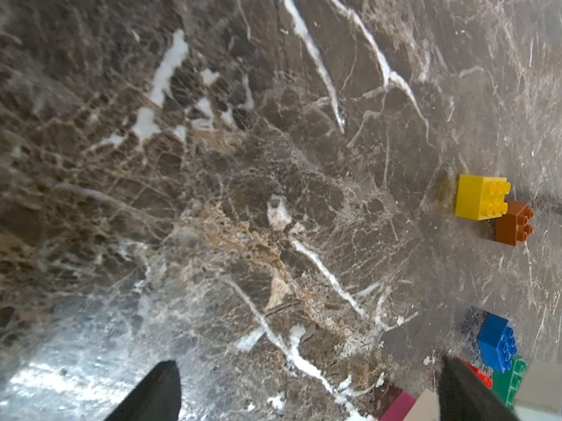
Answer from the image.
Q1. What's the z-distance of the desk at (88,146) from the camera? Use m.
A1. 0.112 m

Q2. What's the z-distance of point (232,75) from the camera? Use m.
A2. 0.135 m

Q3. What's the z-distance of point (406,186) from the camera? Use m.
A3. 0.221 m

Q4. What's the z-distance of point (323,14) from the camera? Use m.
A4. 0.156 m

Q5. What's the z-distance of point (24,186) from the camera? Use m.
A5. 0.105 m

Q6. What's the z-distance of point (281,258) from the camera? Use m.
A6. 0.167 m

